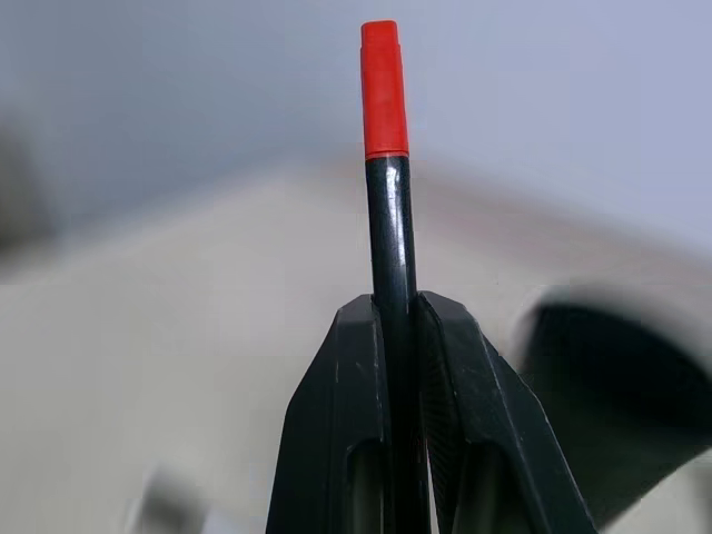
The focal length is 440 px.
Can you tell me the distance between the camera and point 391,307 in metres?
0.093

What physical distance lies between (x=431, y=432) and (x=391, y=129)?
0.068 m

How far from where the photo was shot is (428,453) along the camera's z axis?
0.251 feet

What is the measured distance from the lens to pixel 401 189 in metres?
0.102

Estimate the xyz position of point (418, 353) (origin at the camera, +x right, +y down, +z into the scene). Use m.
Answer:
(0.013, 0.017, 0.089)

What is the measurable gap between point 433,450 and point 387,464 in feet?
0.051

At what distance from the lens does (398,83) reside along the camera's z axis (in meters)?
0.107

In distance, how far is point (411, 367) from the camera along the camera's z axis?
0.089 metres

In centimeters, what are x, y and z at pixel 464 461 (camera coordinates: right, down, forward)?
(1.5, 2.6, 6.0)

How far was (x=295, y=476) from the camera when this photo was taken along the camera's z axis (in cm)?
5.7

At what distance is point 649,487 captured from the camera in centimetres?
17.8

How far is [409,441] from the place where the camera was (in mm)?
85

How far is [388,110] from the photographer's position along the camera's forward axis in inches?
4.11

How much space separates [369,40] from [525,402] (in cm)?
9.0

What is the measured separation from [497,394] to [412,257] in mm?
42

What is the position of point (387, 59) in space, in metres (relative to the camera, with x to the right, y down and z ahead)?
(0.008, -0.051, 0.106)

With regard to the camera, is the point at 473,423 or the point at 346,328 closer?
the point at 473,423
